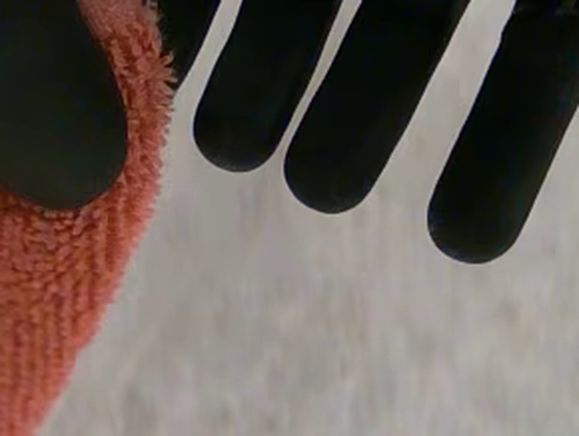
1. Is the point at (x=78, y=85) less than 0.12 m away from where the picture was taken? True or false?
True.
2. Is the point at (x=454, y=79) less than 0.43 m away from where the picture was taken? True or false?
False.
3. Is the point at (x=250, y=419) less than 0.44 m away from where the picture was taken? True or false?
False.
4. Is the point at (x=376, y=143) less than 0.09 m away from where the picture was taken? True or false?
False.
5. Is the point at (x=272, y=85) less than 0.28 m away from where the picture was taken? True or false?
True.
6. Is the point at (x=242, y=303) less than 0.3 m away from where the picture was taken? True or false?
False.
